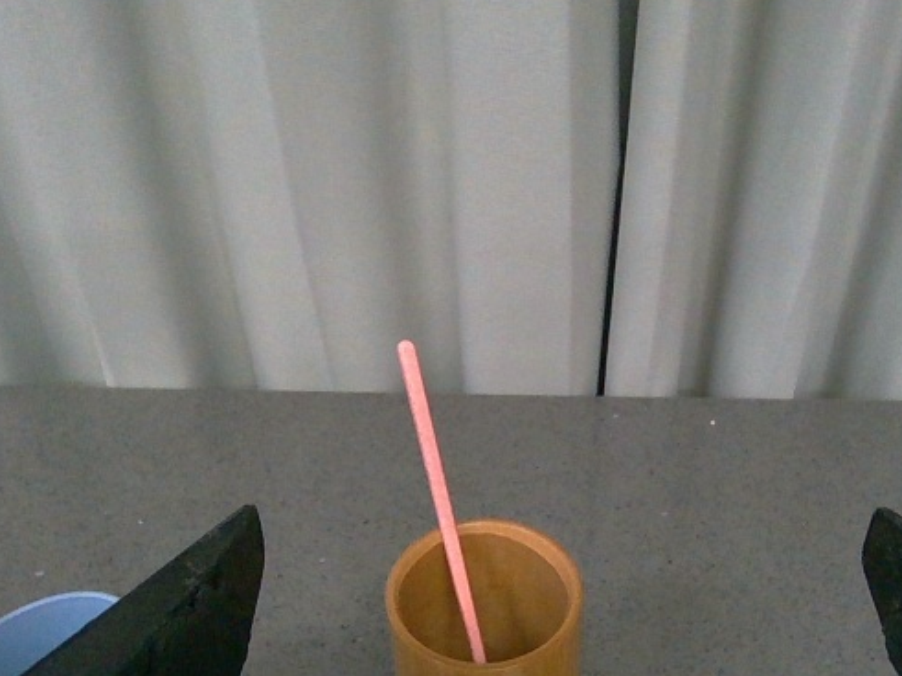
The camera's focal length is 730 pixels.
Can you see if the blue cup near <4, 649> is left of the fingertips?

yep

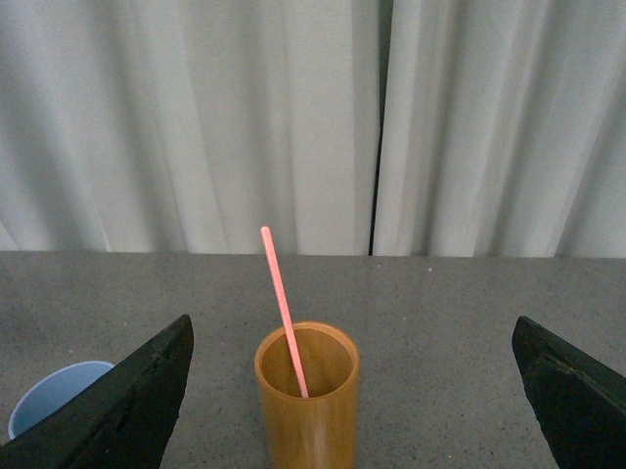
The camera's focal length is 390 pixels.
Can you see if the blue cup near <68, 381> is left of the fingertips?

yep

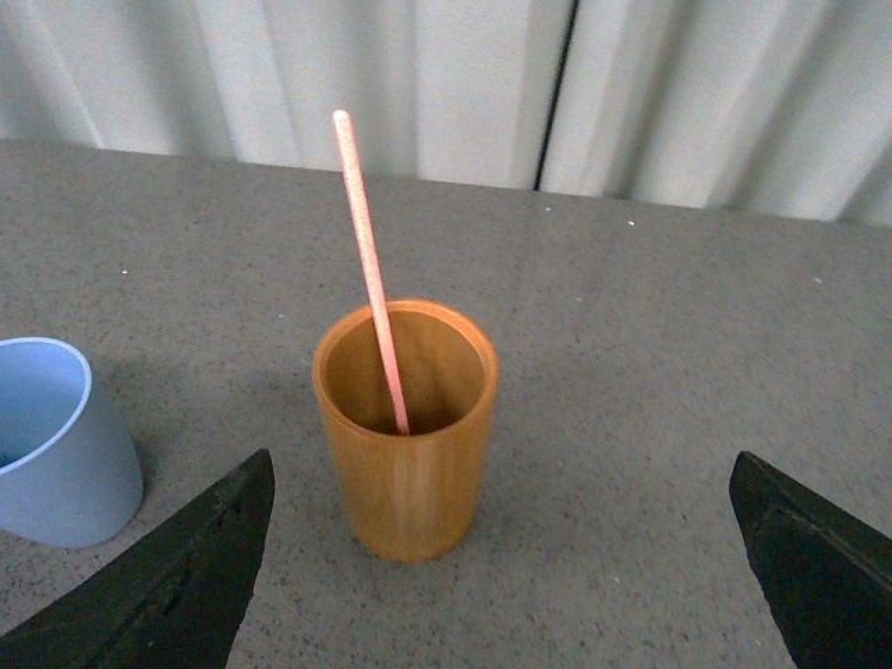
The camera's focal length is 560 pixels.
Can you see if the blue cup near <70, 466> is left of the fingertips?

yep

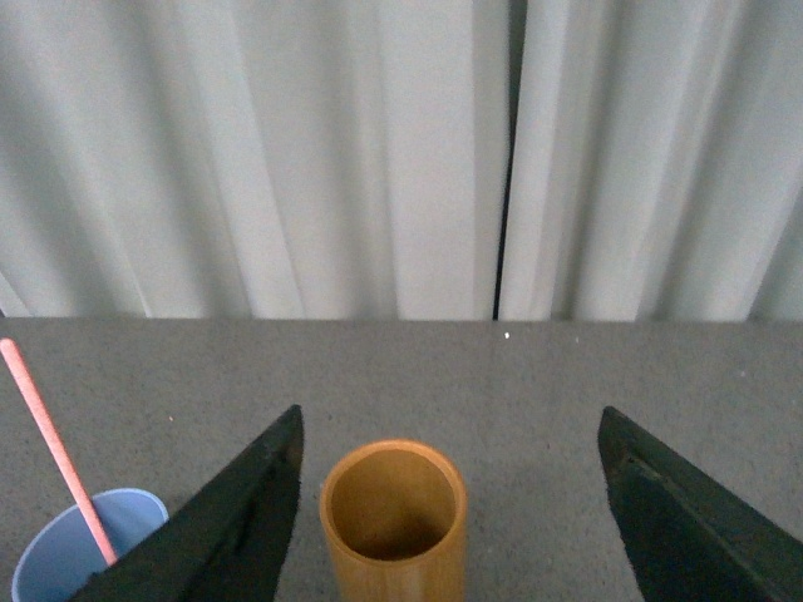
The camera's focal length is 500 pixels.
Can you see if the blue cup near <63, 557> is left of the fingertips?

yep

